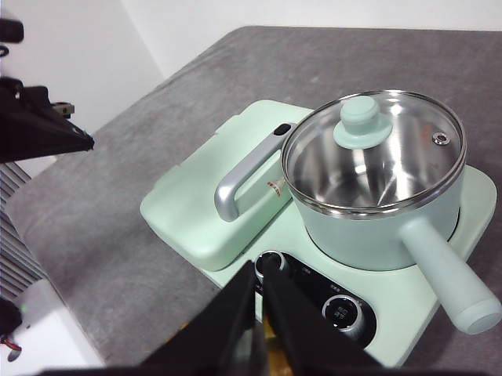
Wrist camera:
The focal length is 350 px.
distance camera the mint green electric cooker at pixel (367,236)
29.0cm
